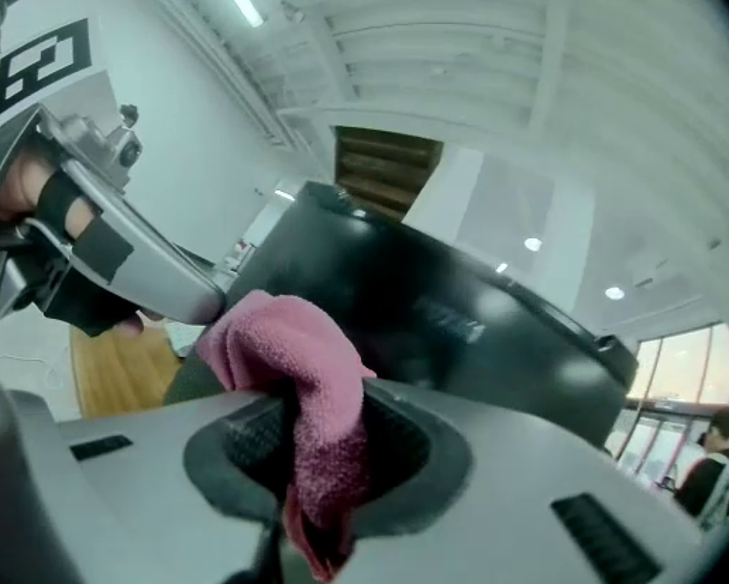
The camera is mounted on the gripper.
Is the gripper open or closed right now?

It's closed on the fabric it's holding, not fully shut.

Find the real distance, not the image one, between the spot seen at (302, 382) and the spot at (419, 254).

14.3 cm

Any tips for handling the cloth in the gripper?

It's soft and floppy, so keep a firm pinch on it and move slowly so the loose end doesn't snag.

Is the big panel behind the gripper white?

No, it's black.

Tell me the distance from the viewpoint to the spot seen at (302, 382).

8.0 cm

